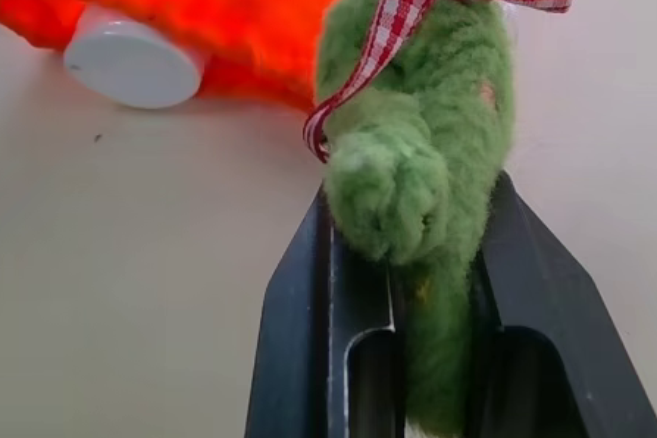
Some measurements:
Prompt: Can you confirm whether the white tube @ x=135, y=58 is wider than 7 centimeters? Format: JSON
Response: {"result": false}

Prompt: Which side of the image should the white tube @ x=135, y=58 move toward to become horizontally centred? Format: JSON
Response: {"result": "right"}

